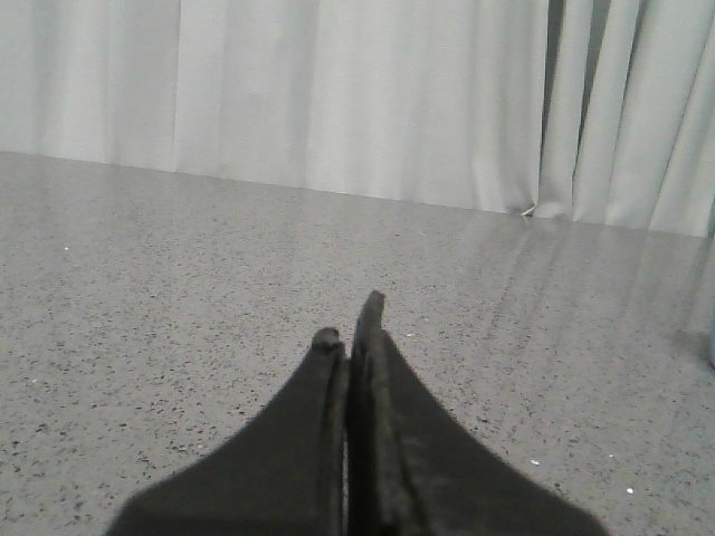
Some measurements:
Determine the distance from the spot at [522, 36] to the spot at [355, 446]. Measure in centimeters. 73.8 centimeters.
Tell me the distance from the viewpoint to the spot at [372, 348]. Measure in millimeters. 106 millimeters.
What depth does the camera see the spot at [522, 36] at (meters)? 0.728 meters.
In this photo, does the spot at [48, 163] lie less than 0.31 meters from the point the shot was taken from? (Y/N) N.
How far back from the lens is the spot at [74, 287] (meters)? 0.393 meters.
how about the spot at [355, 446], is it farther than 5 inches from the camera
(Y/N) N.
